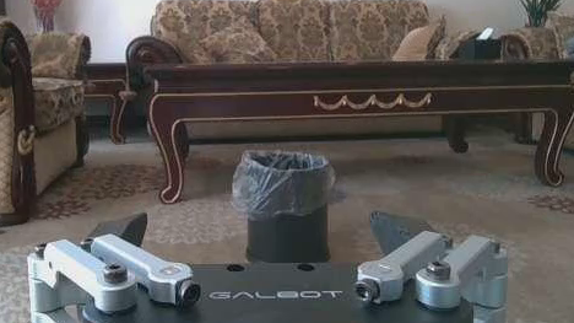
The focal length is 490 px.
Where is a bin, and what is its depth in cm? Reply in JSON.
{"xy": [286, 204], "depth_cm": 120.4}
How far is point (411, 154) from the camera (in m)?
2.582
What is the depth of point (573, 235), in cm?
141.5
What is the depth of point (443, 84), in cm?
183.5
